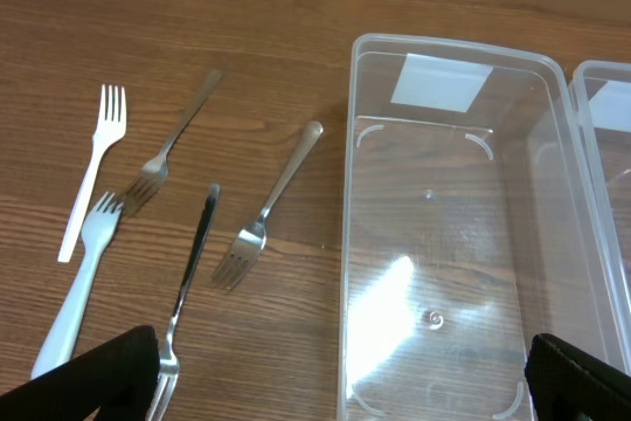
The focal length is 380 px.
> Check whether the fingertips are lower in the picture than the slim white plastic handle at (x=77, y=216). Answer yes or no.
Yes.
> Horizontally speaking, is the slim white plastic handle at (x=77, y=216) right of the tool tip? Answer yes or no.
No
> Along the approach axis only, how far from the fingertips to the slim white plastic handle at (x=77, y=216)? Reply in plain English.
I'd say 0.219 m.
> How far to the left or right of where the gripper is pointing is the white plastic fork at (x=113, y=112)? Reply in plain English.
I'd say 0.228 m left.
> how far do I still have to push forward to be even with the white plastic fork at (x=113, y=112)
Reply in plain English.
The white plastic fork at (x=113, y=112) is 0.304 m ahead.
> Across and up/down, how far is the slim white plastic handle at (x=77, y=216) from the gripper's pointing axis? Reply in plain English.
The alignment correction needed for the slim white plastic handle at (x=77, y=216) in the end effector's frame is 0.232 m left and 0.076 m down.
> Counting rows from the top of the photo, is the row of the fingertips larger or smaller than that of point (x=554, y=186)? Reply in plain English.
The row number is larger for the fingertips.
